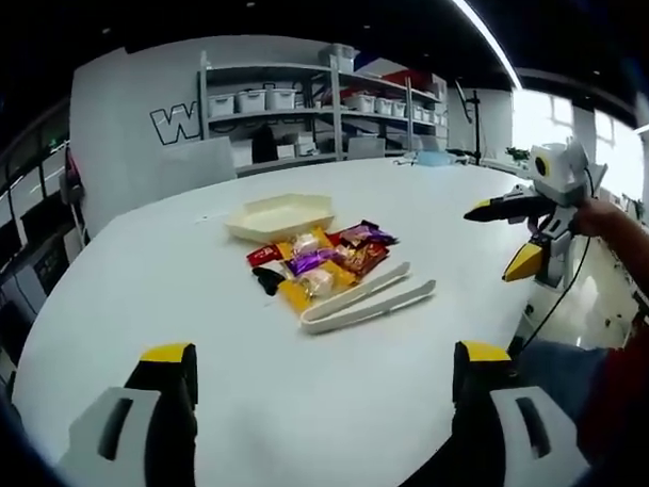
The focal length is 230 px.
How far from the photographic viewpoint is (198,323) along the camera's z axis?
0.644 feet

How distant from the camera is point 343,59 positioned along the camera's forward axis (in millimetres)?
2072

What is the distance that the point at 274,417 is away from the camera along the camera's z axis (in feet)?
0.38

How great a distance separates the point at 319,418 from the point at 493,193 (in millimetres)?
847

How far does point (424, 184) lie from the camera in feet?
2.30

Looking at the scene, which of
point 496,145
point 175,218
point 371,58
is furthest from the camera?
point 496,145

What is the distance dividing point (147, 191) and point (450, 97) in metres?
6.29

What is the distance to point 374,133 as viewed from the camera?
334.8cm

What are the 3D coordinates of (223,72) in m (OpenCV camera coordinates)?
(-0.982, -1.672, 1.570)

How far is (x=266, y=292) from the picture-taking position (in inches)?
9.27

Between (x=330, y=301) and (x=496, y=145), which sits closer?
(x=330, y=301)

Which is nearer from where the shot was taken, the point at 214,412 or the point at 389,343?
the point at 214,412

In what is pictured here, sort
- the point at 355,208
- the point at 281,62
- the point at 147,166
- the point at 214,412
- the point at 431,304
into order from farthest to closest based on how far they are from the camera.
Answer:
1. the point at 281,62
2. the point at 147,166
3. the point at 355,208
4. the point at 431,304
5. the point at 214,412

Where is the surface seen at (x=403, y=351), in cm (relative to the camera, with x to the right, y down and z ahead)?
(6.4, 8.7, 16.1)

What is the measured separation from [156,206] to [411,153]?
67.88 inches

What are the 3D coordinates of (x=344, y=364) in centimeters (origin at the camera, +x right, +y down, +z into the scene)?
(1.6, 9.3, 15.5)

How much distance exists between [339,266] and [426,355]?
14.0cm

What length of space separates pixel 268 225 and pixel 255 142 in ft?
7.49

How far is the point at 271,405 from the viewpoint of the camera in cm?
12.4

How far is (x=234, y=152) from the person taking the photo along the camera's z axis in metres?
2.08

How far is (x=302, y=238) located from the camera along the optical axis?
1.024ft

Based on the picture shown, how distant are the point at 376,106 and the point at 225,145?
2350 millimetres

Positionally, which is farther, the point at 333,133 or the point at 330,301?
the point at 333,133
